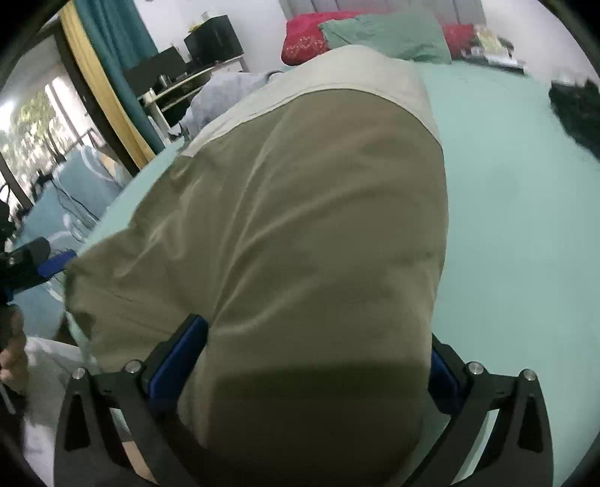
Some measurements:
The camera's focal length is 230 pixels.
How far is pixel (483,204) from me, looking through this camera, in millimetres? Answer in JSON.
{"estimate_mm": 185}
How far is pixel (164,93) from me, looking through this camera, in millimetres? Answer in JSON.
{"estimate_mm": 1121}
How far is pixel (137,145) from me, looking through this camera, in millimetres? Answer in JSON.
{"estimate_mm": 1238}
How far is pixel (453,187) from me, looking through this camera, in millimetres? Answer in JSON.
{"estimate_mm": 210}
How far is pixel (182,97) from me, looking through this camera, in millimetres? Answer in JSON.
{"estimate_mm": 1294}
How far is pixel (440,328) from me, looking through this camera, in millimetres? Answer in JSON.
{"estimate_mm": 136}
